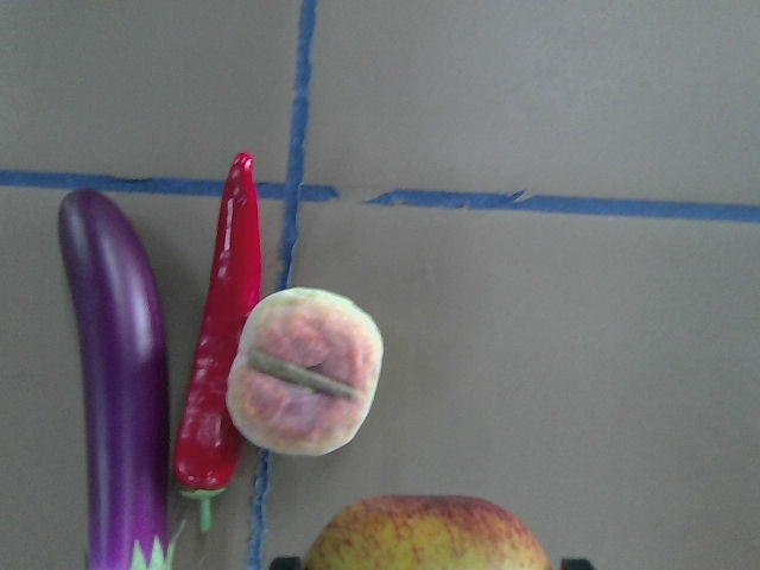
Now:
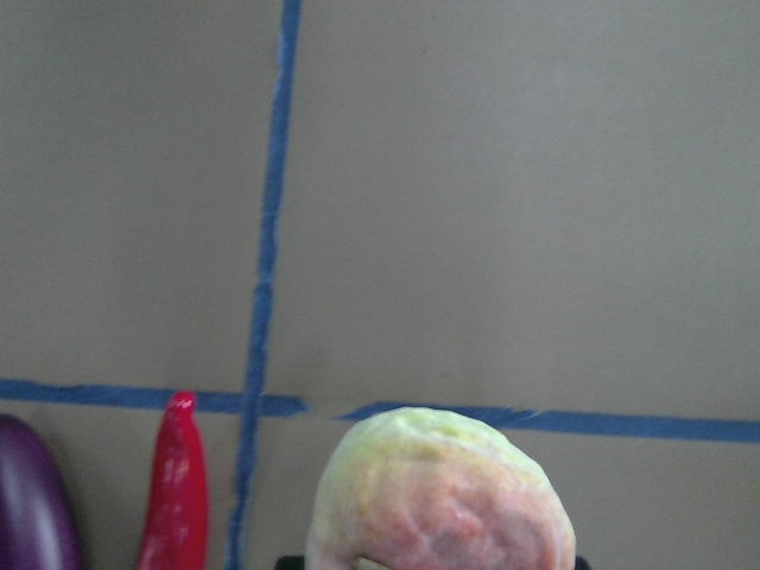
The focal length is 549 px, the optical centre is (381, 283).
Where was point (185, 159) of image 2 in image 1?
out of view
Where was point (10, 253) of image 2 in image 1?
[86, 74]
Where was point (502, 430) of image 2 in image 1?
[498, 210]
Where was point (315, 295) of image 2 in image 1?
[344, 106]
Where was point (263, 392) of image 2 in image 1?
[302, 182]
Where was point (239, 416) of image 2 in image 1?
[283, 200]
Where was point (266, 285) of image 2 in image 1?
[303, 98]
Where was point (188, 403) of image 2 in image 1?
[248, 162]
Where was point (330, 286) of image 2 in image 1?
[357, 99]
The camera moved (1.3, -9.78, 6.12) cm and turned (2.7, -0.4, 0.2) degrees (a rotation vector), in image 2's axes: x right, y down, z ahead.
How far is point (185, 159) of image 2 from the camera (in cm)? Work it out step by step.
Same point in image 1: out of view, so can't triangulate
Depth by eye: about 29.2 cm
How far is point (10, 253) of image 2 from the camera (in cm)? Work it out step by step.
Same point in image 1: (86, 74)
Lens distortion: small
Corrected for the turn = (86, 74) rotated by (-2.7, 0.4, -0.2) degrees = (95, 105)
Parallax in y = 105 - 253 = -148 px
Pixels from centre = 105 - 283 = -178 px
Depth = (focal length * move down - pixels from centre * move ahead) / parallax = (549 * (-9.78) - (-178) * 6.12) / (-148) = (-5369.22 - (-1089.36)) / (-148) = -4279.86 / (-148) = 28.9 cm
